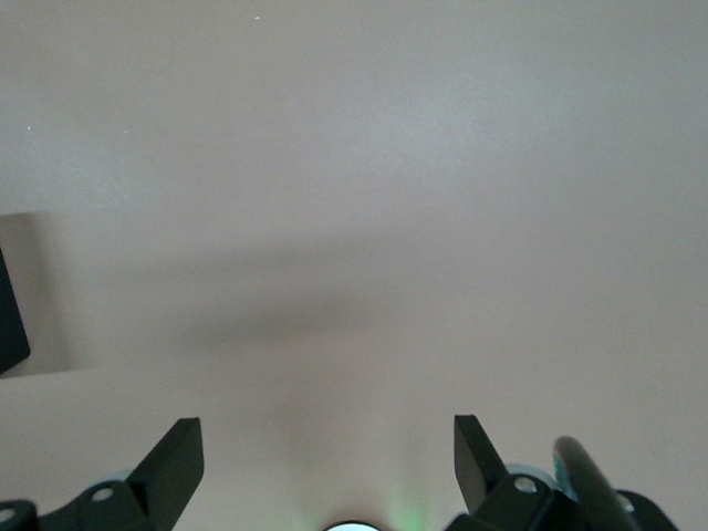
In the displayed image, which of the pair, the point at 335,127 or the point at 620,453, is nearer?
the point at 335,127

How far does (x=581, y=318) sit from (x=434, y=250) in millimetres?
242

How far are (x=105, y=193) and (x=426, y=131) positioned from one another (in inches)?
18.47

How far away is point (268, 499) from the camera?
0.719 m

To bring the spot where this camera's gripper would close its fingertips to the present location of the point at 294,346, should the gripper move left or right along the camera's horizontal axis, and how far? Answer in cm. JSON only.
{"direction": "left", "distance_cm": 8.4}

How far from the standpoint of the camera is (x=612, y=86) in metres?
0.562

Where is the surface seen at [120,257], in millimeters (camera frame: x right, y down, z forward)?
(-356, -15, 640)

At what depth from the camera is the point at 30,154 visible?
612 mm

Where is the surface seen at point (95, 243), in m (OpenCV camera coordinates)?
(-0.391, -0.035, 0.636)

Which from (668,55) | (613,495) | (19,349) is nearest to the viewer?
(613,495)

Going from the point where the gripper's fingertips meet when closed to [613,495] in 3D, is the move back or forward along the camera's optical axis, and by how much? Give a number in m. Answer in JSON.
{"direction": "back", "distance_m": 0.064}

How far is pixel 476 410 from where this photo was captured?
2.194ft

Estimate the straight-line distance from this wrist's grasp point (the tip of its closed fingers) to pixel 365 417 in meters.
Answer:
0.546

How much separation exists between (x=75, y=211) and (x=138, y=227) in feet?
0.316

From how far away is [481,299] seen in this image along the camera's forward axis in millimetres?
630

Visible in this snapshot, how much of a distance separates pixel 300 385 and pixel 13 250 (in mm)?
481

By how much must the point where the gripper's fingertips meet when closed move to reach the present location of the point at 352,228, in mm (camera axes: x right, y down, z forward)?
(4, -115, 452)

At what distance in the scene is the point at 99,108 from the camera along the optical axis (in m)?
0.595

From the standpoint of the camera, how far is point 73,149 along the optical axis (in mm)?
608

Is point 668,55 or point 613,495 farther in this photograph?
point 668,55

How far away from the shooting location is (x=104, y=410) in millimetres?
696

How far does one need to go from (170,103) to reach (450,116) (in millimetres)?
386

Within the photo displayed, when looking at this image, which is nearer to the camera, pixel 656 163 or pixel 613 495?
pixel 613 495

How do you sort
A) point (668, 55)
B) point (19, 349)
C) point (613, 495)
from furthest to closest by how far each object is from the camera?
1. point (19, 349)
2. point (668, 55)
3. point (613, 495)

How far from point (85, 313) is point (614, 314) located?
803mm

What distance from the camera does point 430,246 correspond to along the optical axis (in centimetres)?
61.7

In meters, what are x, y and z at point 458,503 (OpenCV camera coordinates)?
(0.169, 0.394, 0.706)
